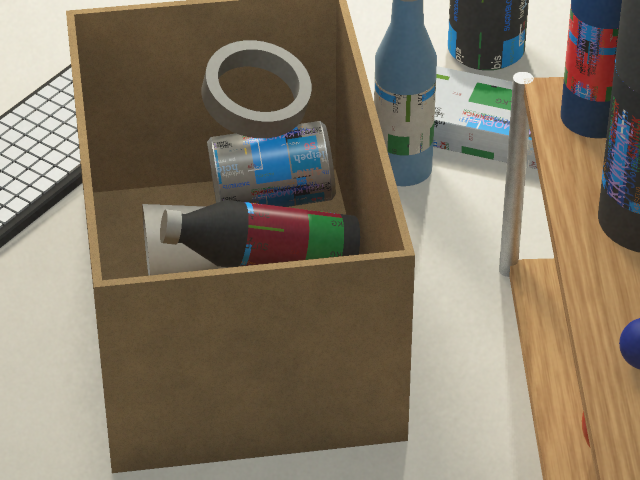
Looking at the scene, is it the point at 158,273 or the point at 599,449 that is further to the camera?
the point at 158,273

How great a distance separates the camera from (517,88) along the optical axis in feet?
6.21

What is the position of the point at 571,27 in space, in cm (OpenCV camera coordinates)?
(20.9, -17.6, 178.0)

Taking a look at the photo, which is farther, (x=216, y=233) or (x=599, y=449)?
(x=216, y=233)

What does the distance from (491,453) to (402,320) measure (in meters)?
0.17

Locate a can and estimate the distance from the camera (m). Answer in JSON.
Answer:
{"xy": [274, 167], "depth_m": 1.944}

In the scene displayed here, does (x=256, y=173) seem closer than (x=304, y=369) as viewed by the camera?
No

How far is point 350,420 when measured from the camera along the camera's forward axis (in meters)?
1.85

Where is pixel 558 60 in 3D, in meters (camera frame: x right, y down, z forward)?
(0.255, -0.192, 2.294)

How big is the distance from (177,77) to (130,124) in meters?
0.07

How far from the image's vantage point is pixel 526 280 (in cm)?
201.6

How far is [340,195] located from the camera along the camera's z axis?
6.969 feet

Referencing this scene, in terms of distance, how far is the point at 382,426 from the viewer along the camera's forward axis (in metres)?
1.86

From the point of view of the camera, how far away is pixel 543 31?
91.86 inches

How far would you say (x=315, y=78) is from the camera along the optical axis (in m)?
2.07

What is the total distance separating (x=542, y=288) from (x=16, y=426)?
0.50 metres

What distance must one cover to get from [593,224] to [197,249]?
0.36 meters

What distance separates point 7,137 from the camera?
2170 mm
